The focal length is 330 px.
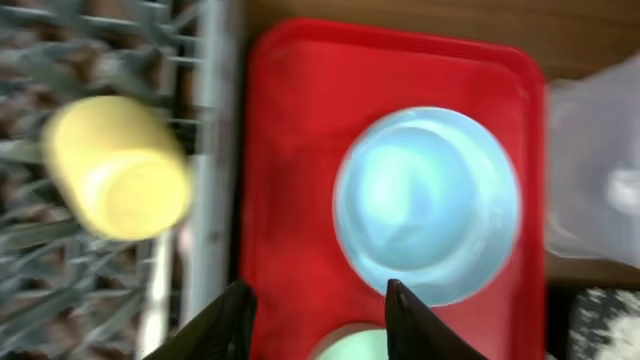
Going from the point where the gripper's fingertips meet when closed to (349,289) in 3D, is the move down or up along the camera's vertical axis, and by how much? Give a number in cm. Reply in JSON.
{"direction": "down", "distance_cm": 6.8}

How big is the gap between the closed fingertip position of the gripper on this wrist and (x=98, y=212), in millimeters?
136

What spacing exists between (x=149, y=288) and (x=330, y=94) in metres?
0.226

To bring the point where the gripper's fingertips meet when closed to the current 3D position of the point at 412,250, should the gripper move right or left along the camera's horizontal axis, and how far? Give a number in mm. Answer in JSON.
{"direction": "right", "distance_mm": 89}

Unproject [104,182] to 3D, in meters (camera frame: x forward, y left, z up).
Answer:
(0.162, 0.109, -0.001)

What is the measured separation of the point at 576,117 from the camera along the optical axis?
31.9 cm

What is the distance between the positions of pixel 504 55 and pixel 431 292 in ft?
0.817

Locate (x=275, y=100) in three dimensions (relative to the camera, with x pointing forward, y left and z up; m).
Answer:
(0.298, 0.042, 0.074)

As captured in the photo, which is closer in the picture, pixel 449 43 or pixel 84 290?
pixel 84 290

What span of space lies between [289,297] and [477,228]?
0.196 meters

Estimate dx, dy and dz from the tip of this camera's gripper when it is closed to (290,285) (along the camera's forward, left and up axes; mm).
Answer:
(199, 27, -61)

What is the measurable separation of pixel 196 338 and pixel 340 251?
0.815ft

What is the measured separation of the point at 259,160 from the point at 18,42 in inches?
8.41

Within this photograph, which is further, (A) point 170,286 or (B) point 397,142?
(B) point 397,142

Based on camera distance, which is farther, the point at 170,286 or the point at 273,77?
the point at 273,77

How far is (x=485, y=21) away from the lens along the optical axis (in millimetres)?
340

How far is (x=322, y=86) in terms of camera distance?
0.306m

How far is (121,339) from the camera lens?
0.265 m

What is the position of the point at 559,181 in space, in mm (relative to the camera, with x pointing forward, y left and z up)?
(340, -252, 0)

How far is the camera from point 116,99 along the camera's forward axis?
21.5 cm

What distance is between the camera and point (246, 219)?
284mm

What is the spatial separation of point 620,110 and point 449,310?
0.794 feet

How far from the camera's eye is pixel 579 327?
1.142ft

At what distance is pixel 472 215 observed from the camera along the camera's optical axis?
0.321 m

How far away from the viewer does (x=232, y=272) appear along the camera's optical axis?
281mm
